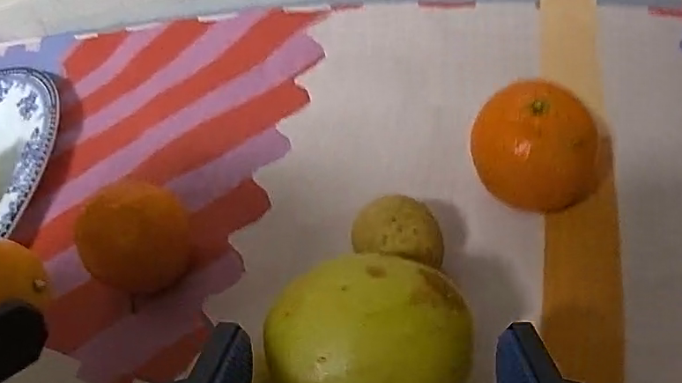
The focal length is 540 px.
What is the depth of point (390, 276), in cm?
11.4
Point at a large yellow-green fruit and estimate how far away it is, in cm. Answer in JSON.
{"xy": [371, 367], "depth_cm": 10.3}
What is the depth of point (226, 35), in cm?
25.9
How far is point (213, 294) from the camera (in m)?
0.17
